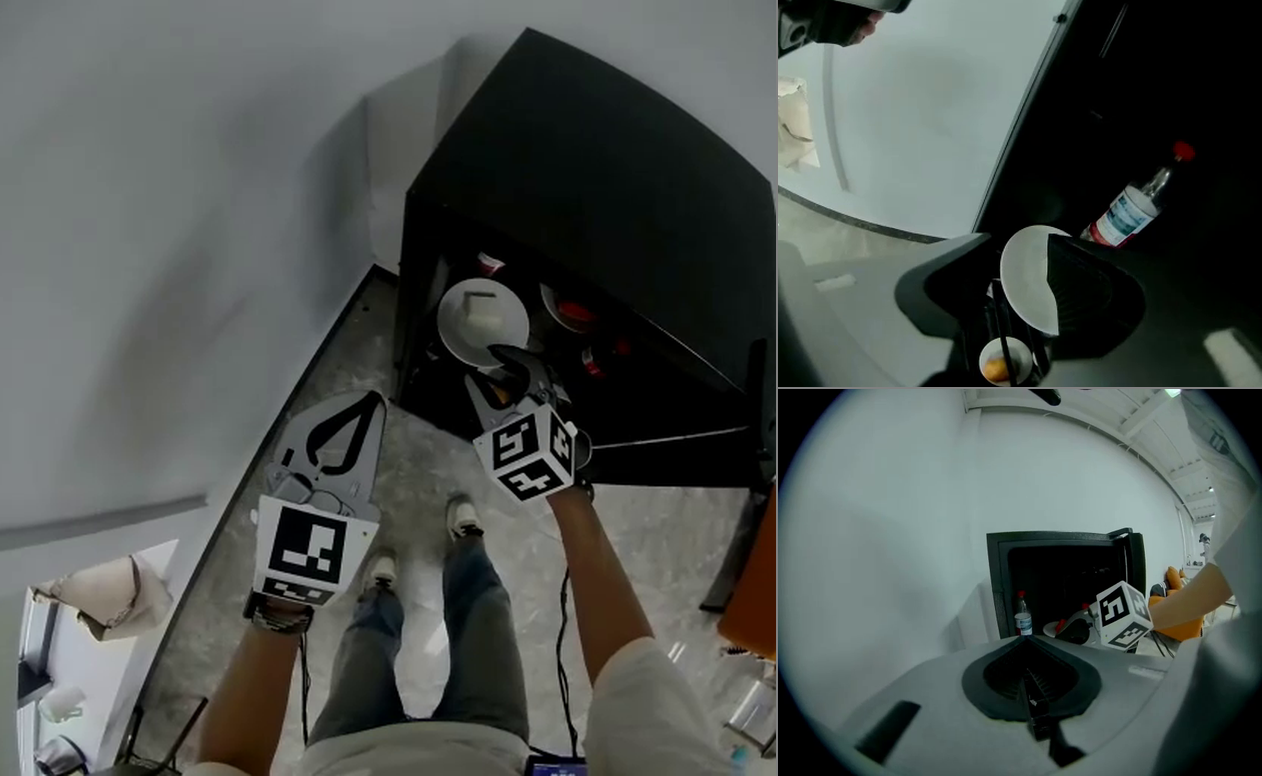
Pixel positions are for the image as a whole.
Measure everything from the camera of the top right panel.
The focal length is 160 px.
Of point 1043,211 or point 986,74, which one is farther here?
point 986,74

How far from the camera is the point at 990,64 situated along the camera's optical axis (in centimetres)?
31.2

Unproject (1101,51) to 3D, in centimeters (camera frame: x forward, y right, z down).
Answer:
(9.9, 7.1, -11.7)

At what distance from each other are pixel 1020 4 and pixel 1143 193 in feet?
1.470

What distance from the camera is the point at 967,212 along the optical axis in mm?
676

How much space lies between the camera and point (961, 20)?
22.9 centimetres

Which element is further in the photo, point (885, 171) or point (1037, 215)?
point (885, 171)

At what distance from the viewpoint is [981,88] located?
1.151 ft

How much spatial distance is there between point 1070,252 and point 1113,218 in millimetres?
155

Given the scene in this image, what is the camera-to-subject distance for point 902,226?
0.702 meters

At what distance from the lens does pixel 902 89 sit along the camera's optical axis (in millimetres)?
313

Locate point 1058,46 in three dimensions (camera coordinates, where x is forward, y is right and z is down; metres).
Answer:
(0.097, 0.031, -0.115)

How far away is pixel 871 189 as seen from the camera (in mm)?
521

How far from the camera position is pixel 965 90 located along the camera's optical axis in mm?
349

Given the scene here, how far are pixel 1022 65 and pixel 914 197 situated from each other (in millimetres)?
590

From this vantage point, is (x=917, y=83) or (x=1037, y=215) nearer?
(x=1037, y=215)

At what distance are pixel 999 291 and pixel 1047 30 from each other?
2.131ft

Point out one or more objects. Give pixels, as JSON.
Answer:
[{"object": "red cap", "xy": [1184, 150]}, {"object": "plate", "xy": [1025, 289]}]
